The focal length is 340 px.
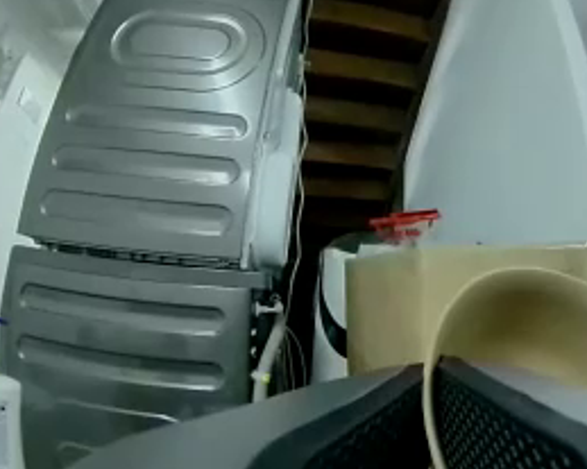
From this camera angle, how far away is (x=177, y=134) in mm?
692

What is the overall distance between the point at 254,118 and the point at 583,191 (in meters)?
0.826

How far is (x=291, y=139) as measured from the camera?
864mm

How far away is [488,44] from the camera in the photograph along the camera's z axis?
3.806ft

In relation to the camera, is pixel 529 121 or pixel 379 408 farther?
pixel 529 121

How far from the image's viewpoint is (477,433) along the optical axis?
3.18 inches

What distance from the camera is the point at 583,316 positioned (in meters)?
0.110

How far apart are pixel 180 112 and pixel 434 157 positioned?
151.3 cm

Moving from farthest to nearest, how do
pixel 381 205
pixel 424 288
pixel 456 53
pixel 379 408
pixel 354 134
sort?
pixel 381 205, pixel 354 134, pixel 456 53, pixel 424 288, pixel 379 408

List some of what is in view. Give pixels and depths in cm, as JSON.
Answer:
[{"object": "bowl", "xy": [558, 336], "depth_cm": 11.7}]

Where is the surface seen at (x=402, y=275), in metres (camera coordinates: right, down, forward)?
(0.139, 0.057, 0.439)

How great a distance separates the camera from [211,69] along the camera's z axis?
71.7 centimetres

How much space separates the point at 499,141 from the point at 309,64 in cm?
105.0

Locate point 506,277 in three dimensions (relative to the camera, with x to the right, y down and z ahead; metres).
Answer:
(0.080, 0.019, 0.115)

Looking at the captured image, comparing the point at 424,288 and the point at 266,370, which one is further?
the point at 266,370

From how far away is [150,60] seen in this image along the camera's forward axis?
72.3 cm

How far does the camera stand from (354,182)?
2.221m

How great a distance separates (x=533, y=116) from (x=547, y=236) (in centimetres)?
41.1
